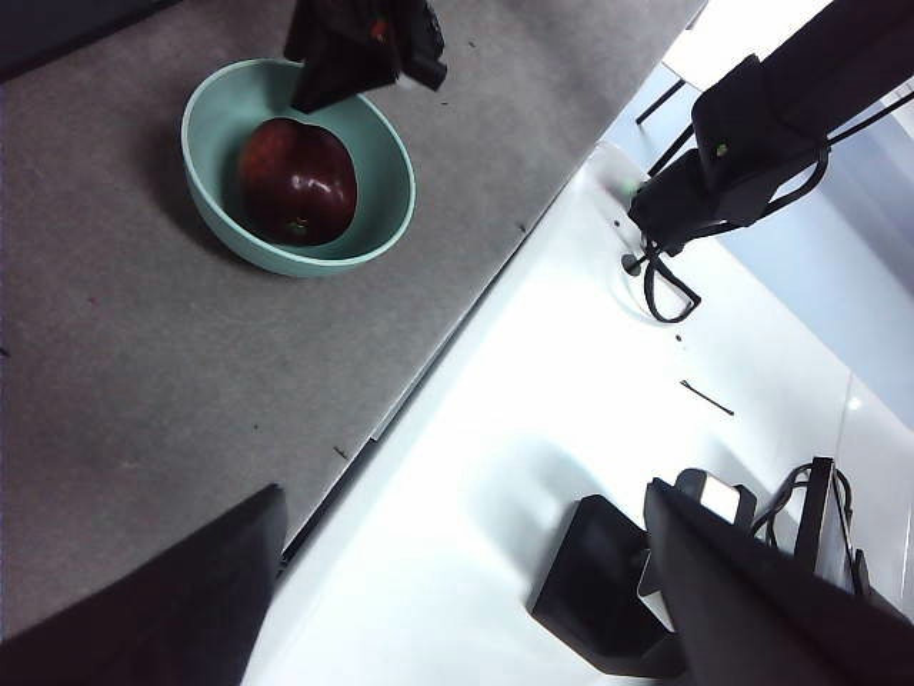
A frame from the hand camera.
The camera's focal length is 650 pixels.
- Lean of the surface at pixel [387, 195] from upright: 26 deg
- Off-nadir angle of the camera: 36 deg
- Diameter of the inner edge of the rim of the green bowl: 4.6 inches
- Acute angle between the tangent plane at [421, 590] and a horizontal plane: 0 deg
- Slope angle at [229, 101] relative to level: 66 deg
